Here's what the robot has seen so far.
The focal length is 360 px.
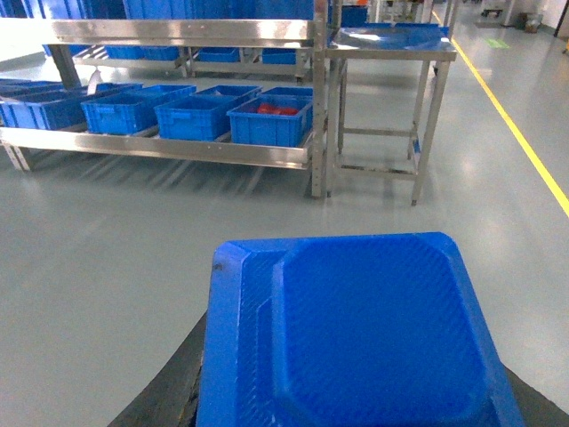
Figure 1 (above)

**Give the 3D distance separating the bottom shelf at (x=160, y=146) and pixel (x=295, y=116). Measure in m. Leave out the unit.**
0.73

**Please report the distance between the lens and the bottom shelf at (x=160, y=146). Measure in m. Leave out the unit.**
1.86

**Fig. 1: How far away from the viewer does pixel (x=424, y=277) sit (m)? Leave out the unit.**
0.06

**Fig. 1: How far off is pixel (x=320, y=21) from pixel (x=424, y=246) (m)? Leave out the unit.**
1.64

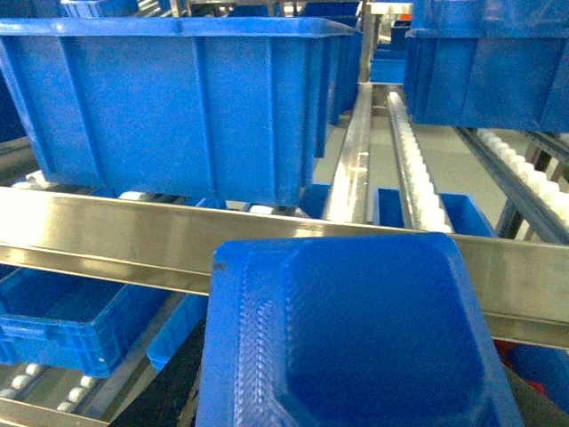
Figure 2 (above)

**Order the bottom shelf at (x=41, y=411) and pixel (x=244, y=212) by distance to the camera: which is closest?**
pixel (x=244, y=212)

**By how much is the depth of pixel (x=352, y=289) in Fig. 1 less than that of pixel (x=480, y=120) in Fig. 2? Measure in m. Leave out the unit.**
0.62

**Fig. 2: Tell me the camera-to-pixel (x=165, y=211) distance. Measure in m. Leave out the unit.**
0.32

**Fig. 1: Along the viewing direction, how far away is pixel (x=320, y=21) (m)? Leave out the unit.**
1.47

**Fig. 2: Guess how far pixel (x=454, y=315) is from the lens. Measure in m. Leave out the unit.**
0.06

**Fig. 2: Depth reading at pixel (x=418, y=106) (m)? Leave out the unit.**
0.71

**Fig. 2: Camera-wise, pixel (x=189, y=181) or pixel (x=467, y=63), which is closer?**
pixel (x=189, y=181)

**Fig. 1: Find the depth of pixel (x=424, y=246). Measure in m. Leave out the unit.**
0.07

